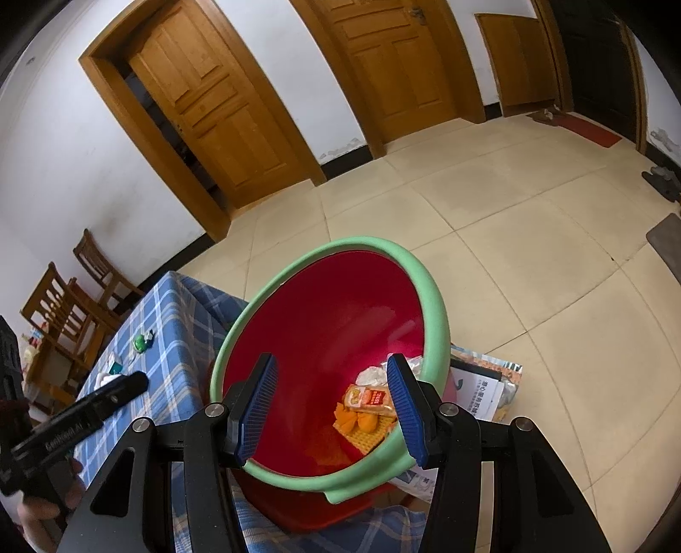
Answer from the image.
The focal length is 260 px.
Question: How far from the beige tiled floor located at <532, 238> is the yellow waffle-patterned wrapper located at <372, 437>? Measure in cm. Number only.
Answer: 88.2

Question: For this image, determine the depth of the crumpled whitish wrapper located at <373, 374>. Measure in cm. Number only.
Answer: 40.9

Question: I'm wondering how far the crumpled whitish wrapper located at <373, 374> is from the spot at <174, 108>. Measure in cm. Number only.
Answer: 225.1

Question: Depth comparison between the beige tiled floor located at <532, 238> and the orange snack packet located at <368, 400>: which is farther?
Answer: beige tiled floor

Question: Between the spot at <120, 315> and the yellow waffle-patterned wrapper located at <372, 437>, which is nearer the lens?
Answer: yellow waffle-patterned wrapper located at <372, 437>

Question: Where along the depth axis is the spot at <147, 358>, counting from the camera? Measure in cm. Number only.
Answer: 29.0

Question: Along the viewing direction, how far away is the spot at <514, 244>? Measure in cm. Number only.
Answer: 77.9

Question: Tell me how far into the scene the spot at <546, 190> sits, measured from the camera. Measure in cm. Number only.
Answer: 83.9

